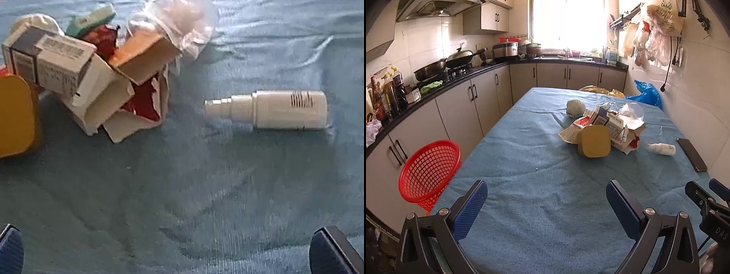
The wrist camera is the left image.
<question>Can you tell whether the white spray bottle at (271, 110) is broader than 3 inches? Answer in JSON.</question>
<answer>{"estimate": false}</answer>
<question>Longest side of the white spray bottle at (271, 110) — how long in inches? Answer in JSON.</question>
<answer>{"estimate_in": 4.0}</answer>
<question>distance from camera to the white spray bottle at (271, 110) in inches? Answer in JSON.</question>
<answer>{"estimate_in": 11.5}</answer>
